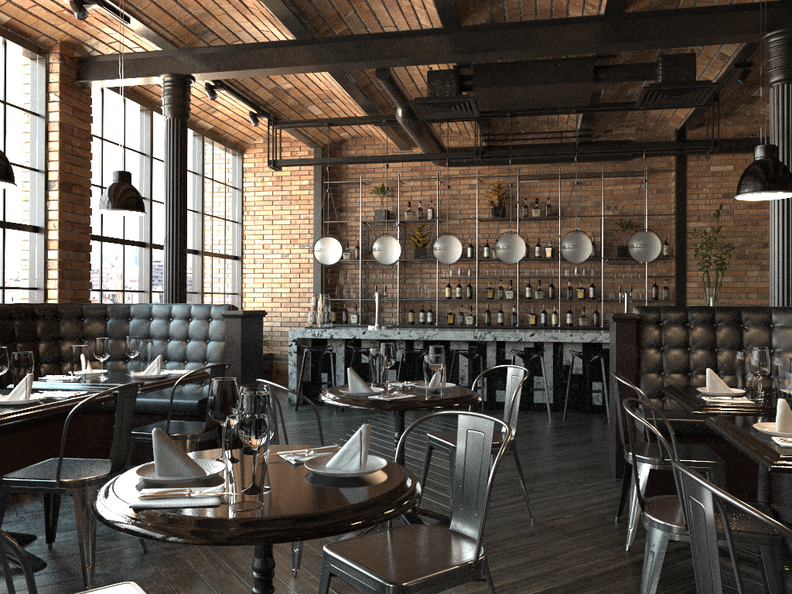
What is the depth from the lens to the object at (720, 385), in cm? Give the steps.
Edge pixels: (705, 369), (744, 393)
Real size parallel to the image plane: about 23.6 cm
Size in pixels = sqrt((744 - 705)^2 + (393 - 369)^2) = 46 px
Focal length: about 690 px
Distance = focal length * real size / size in pixels = 690 * 23.6 / 46 = 354.0 cm
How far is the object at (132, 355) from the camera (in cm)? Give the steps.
Edge pixels: (133, 336), (130, 374)
Real size parallel to the image plane: about 24.7 cm
Size in pixels = sqrt((133 - 130)^2 + (374 - 336)^2) = 38 px
Distance = focal length * real size / size in pixels = 690 * 24.7 / 38 = 448.5 cm
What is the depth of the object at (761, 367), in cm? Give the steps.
Edge pixels: (761, 347), (759, 394)
Real size parallel to the image plane: about 24.8 cm
Size in pixels = sqrt((761 - 759)^2 + (394 - 347)^2) = 47 px
Distance = focal length * real size / size in pixels = 690 * 24.8 / 47 = 364.1 cm
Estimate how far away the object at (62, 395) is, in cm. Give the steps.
Edge pixels: (31, 395), (86, 395)
Real size parallel to the image plane: about 27.8 cm
Size in pixels = 86 - 31 = 55 px
Distance = focal length * real size / size in pixels = 690 * 27.8 / 55 = 348.8 cm
